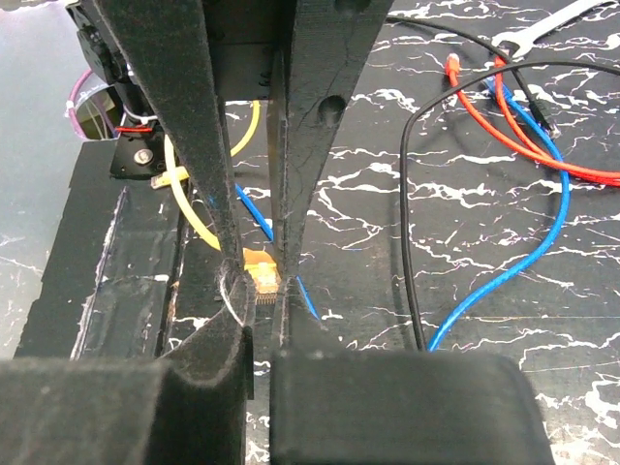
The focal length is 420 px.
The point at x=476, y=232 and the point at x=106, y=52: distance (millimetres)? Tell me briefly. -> About 357 mm apart.
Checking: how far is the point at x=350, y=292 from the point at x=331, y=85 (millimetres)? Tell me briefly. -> approx 255 mm
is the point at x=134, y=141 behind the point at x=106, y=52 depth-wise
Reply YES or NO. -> YES
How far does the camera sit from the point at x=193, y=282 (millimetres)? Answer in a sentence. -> I'd estimate 361 mm.
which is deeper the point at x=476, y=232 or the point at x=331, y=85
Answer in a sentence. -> The point at x=476, y=232 is the more distant one.
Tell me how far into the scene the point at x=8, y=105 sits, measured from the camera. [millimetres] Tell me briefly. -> 497 mm from the camera.
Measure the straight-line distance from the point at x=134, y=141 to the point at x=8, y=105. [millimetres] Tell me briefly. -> Looks like 199 mm.
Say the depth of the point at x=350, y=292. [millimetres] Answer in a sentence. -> The depth is 349 mm.
